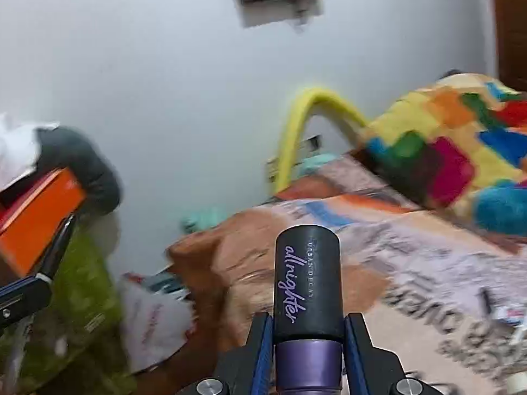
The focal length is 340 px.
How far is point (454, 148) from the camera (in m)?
0.73
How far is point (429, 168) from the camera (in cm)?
75.2
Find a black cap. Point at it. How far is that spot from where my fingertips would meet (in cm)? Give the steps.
Where the fingertips would meet: at (305, 333), depth ~ 12.9 cm
Black cap: at (308, 297), depth ~ 10.9 cm
Ahead = object depth - fingertip depth = 10.9 - 12.9 = -2.0 cm
Right of the fingertips ~ 0.1 cm
Down from the fingertips ~ -1.8 cm
Total distance = sqrt(ahead**2 + right**2 + down**2) = sqrt((-2.0)**2 + 0.1**2 + (-1.8)**2) = 2.7 cm
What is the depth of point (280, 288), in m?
0.12
